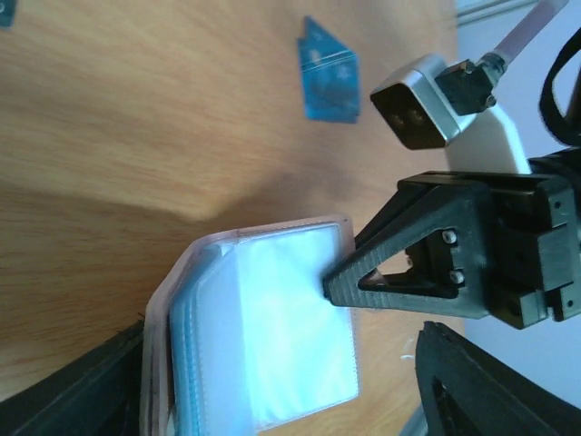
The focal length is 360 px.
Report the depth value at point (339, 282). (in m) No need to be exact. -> About 0.16m
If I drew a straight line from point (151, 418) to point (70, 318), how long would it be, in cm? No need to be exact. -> About 5cm
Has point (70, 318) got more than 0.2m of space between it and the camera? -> No
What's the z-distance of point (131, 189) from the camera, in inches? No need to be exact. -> About 5in
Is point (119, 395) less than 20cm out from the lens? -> Yes
